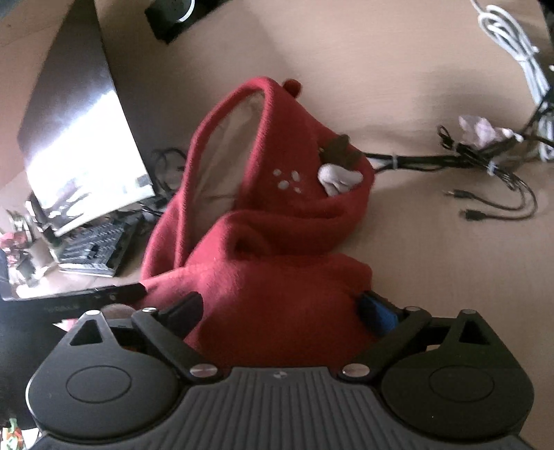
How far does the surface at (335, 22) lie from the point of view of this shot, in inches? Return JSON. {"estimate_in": 8.7}
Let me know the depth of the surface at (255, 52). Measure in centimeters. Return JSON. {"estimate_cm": 27.5}
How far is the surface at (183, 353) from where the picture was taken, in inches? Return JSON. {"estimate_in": 2.5}
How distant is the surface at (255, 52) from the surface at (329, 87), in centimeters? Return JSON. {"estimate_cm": 10.9}
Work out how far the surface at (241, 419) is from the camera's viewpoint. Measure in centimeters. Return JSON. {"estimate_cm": 4.2}
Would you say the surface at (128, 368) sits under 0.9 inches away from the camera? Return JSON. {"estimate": false}
